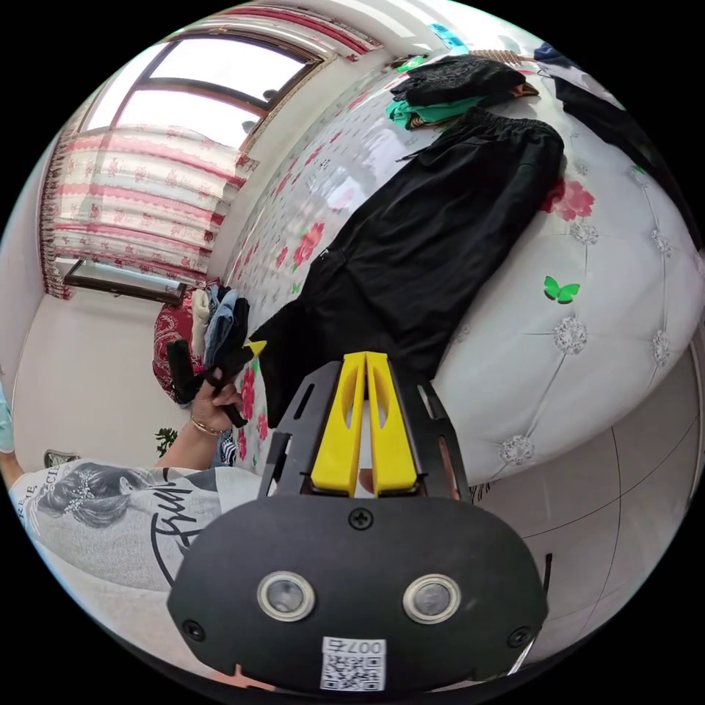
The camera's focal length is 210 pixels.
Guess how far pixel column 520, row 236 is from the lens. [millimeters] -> ~158 mm
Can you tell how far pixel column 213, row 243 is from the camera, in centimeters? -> ~145.7 cm
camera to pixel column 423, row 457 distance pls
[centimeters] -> ~6.5 cm
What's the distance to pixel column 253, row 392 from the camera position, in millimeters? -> ~628 mm
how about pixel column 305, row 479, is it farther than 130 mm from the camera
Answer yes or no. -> no
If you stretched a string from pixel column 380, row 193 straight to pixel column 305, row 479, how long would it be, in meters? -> ~0.412 m
